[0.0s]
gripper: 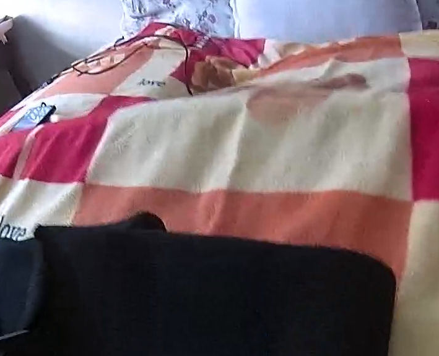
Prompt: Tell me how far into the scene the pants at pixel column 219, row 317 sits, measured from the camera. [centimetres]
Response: 14.5

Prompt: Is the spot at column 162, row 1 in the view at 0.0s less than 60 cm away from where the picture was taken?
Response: no

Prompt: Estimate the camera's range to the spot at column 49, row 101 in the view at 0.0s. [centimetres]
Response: 67.8

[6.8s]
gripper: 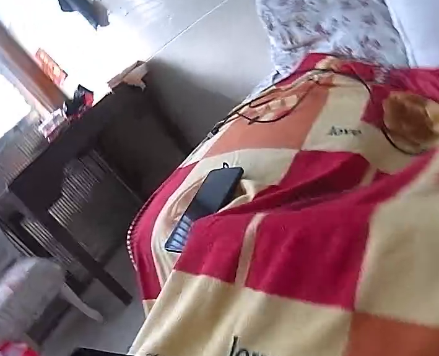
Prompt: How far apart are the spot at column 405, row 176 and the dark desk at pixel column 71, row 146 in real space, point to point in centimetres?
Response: 150.1

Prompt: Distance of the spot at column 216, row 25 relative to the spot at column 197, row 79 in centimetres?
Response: 32.2

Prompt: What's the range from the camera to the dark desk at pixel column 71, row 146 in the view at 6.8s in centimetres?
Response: 158.1

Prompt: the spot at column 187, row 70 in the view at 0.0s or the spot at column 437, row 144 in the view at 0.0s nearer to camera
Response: spot at column 437, row 144 in the view at 0.0s

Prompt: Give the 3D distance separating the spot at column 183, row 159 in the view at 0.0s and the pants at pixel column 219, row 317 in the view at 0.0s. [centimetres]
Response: 14.5

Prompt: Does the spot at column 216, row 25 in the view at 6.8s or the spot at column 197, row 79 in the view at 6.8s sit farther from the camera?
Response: spot at column 197, row 79 in the view at 6.8s

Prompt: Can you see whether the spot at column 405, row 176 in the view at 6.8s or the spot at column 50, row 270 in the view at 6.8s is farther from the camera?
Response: spot at column 50, row 270 in the view at 6.8s

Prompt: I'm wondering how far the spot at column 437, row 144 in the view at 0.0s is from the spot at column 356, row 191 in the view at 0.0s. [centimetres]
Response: 5.7

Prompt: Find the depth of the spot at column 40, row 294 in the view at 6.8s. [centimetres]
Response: 151.5

